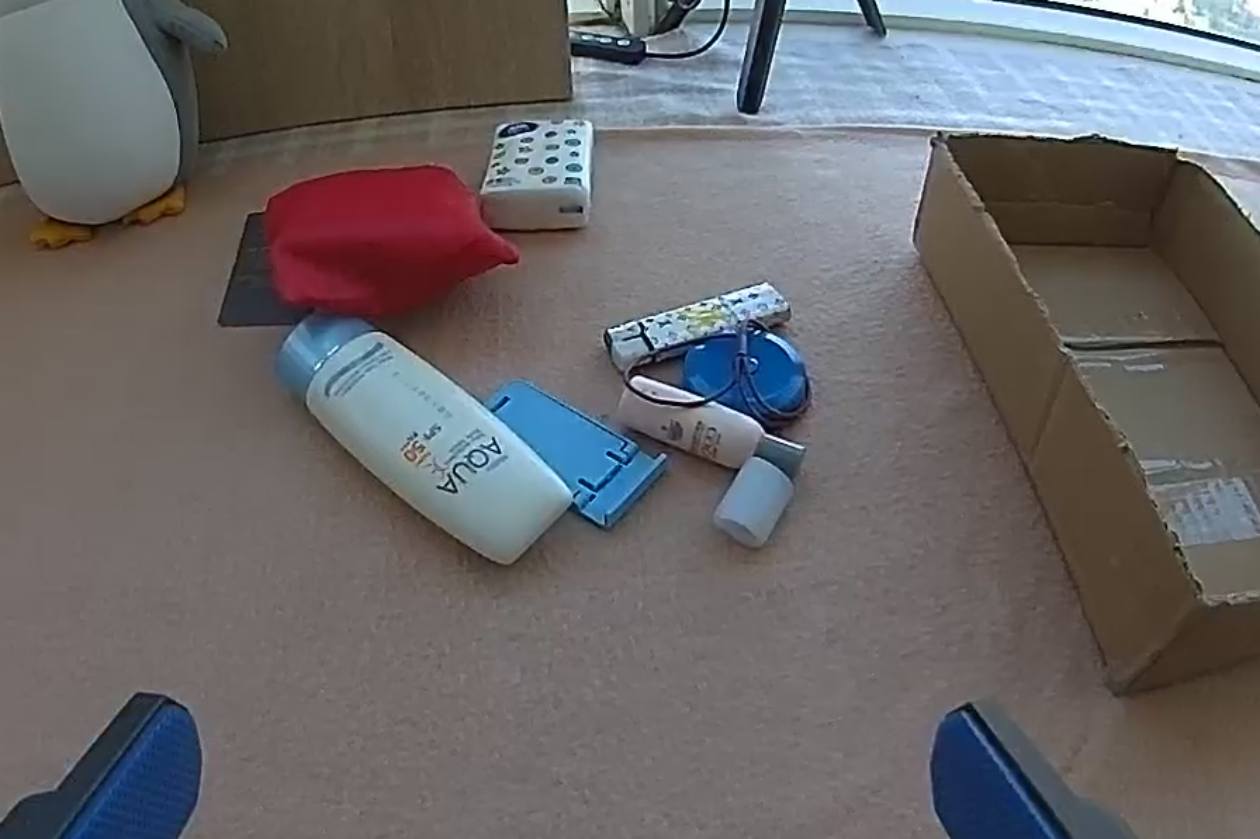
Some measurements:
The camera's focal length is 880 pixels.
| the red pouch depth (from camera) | 35.2 cm |
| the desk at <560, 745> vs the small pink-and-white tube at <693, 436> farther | the small pink-and-white tube |
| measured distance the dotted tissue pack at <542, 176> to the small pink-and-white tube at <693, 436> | 16.7 cm |
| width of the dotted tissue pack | 5.4 cm |
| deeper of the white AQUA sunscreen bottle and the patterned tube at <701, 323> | the patterned tube |
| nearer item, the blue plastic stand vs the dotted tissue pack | the blue plastic stand |
